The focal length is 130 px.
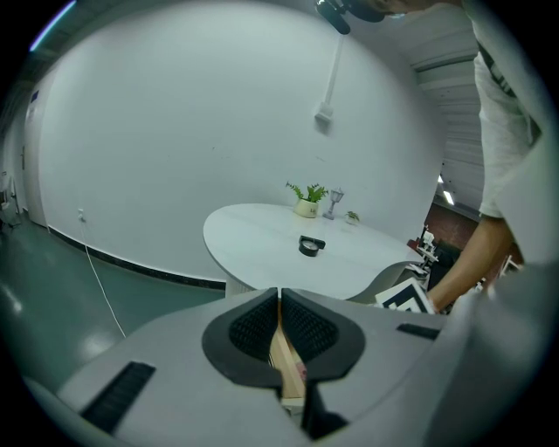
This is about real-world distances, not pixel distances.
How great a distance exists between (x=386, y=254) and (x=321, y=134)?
0.709 m

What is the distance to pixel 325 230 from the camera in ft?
1.740

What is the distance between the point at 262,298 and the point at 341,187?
2.885ft

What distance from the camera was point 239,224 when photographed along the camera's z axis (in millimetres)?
372

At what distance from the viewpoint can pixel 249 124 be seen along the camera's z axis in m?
0.573

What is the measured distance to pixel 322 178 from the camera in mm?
760

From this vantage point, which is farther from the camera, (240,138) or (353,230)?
(353,230)

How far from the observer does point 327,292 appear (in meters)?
0.211

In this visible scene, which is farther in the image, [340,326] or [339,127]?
[339,127]

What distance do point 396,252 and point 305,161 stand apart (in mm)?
685

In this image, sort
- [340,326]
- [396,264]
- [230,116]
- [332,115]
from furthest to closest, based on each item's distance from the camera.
[332,115] → [230,116] → [396,264] → [340,326]

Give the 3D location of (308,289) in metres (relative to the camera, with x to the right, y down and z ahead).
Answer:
(0.050, 0.113, 0.208)

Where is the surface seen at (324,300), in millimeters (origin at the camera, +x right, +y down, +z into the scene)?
(31, 54, 81)

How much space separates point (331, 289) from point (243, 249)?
0.629 feet

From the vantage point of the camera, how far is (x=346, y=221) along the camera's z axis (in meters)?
0.812

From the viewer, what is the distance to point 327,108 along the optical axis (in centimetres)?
56.3

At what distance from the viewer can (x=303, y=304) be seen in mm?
79
